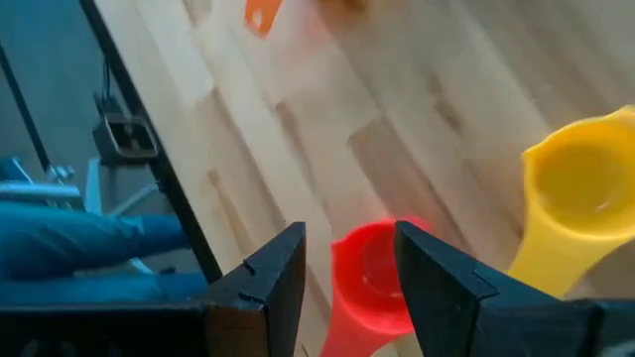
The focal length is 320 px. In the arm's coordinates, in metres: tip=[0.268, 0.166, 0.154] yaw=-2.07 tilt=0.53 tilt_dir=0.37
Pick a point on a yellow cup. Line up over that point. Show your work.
Yellow cup: at (578, 179)
Where the gripper would land: (421, 198)
Gap right in the image ~ 0.101 m
Gap up in the image ~ 0.017 m
Image right, in the arm's axes = (cos(yaw), sin(yaw)) = (cos(-2.07), sin(-2.07)) = (-0.479, -0.878)
Image up, in the arm's axes = (-sin(yaw), cos(yaw)) = (0.878, -0.479)
Move = gap right * image right + gap up * image up = 0.101 * (-0.479, -0.878) + 0.017 * (0.878, -0.479) = (-0.033, -0.097) m
New position = tip + move = (0.268, 0.166) + (-0.033, -0.097) = (0.235, 0.069) m
Distance to move = sqrt((-0.033)**2 + (-0.097)**2) = 0.102 m
Lined up to begin with (within 0.02 m)? 0.102 >= 0.02, so no
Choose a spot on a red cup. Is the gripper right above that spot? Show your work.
Red cup: at (371, 321)
Where the gripper would land: (421, 198)
Gap right in the image ~ -0.027 m
Gap up in the image ~ -0.088 m
Image right, in the arm's axes = (cos(yaw), sin(yaw)) = (cos(-2.07), sin(-2.07)) = (-0.479, -0.878)
Image up, in the arm's axes = (-sin(yaw), cos(yaw)) = (0.878, -0.479)
Move = gap right * image right + gap up * image up = -0.027 * (-0.479, -0.878) + (-0.088) * (0.878, -0.479) = (-0.064, 0.066) m
New position = tip + move = (0.268, 0.166) + (-0.064, 0.066) = (0.204, 0.232) m
Distance to move = sqrt((-0.064)**2 + 0.066**2) = 0.092 m
Lined up (within 0.02 m)? 0.092 >= 0.02, so no
